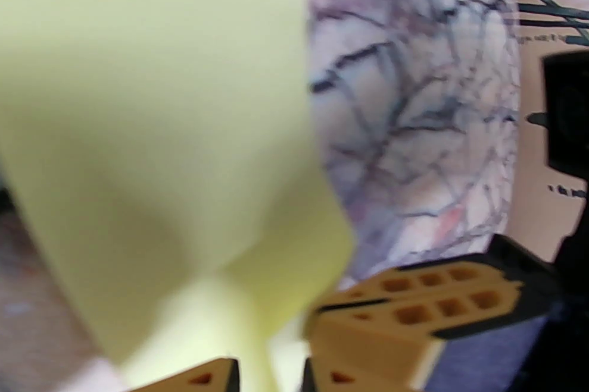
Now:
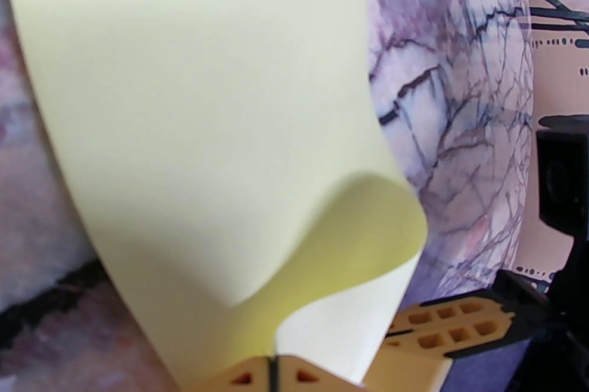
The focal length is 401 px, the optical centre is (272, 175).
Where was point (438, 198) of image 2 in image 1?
[391, 177]
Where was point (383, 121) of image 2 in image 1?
[315, 88]
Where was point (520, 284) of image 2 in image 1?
moved
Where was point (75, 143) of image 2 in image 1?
out of view
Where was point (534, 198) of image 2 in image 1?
[521, 196]
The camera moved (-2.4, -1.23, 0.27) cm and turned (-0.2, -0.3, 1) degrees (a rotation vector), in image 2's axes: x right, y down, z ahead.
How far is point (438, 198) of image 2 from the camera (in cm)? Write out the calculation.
In image 1: (391, 177)
Lens distortion: too large to triangulate
Depth by eye ≈ 19.0 cm
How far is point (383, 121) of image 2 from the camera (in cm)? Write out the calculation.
In image 1: (315, 88)
Lens distortion: small
Corrected for the turn = (315, 88) rotated by (0.2, 0.3, -1) degrees = (316, 86)
Shift in x = 316 - 383 = -67 px
Pixels from centre = 316 - 272 = 44 px
Depth = (focal length · move right - pixels from centre · move ahead) / shift = (401 · (-2.4) - 44 · 0.27) / (-67) = (-962.4 - 11.88) / (-67) = -974.28 / (-67) = 14.5 cm
